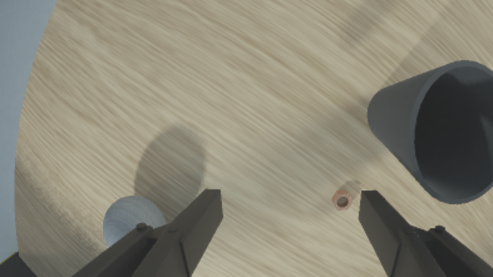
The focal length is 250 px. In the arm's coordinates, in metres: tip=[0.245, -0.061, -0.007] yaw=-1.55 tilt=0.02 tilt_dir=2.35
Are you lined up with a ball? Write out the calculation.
Ball: pixel (128, 217)
Spot straight below the gripper: (292, 166)
Error right in the picture ~ -0.140 m
Error up in the picture ~ -0.032 m
Picture right, in the arm's axes = (cos(yaw), sin(yaw)) = (cos(-1.55), sin(-1.55)) = (0.021, -1.000)
Picture up, in the arm's axes = (-sin(yaw), cos(yaw)) = (1.000, 0.021)
Move = error right * picture right + error up * picture up = -0.140 * (0.021, -1.000) + (-0.032) * (1.000, 0.021) = (-0.035, 0.139) m
Goal = tip + move = (0.245, -0.061) + (-0.035, 0.139) = (0.210, 0.078) m
Length of the move = sqrt((-0.035)**2 + 0.139**2) = 0.143 m
Lined up (within 0.02 m)? 0.143 >= 0.02, so no
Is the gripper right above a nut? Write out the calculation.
Nut: pixel (341, 206)
Spot straight below the gripper: (292, 166)
Error right in the picture ~ 0.045 m
Error up in the picture ~ -0.036 m
Picture right, in the arm's axes = (cos(yaw), sin(yaw)) = (cos(-1.55), sin(-1.55)) = (0.021, -1.000)
Picture up, in the arm's axes = (-sin(yaw), cos(yaw)) = (1.000, 0.021)
Move = error right * picture right + error up * picture up = 0.045 * (0.021, -1.000) + (-0.036) * (1.000, 0.021) = (-0.035, -0.046) m
Goal = tip + move = (0.245, -0.061) + (-0.035, -0.046) = (0.210, -0.107) m
Length of the move = sqrt((-0.035)**2 + (-0.046)**2) = 0.058 m
Lined up (within 0.02 m)? 0.058 >= 0.02, so no
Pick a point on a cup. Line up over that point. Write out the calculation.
Cup: pixel (448, 128)
Spot straight below the gripper: (292, 166)
Error right in the picture ~ 0.118 m
Error up in the picture ~ 0.045 m
Picture right, in the arm's axes = (cos(yaw), sin(yaw)) = (cos(-1.55), sin(-1.55)) = (0.021, -1.000)
Picture up, in the arm's axes = (-sin(yaw), cos(yaw)) = (1.000, 0.021)
Move = error right * picture right + error up * picture up = 0.118 * (0.021, -1.000) + 0.045 * (1.000, 0.021) = (0.047, -0.117) m
Goal = tip + move = (0.245, -0.061) + (0.047, -0.117) = (0.292, -0.178) m
Length of the move = sqrt(0.047**2 + (-0.117)**2) = 0.126 m
Already lined up (within 0.02 m)? 0.126 >= 0.02, so no
